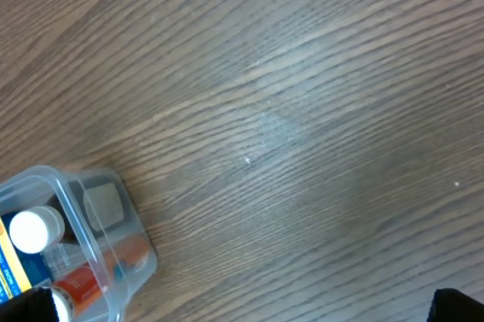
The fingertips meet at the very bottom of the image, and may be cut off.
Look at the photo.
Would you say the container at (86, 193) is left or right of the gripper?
left

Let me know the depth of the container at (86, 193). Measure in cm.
30.4 centimetres

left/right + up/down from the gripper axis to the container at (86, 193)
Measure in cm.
left: 11.8 centimetres, down: 7.4 centimetres

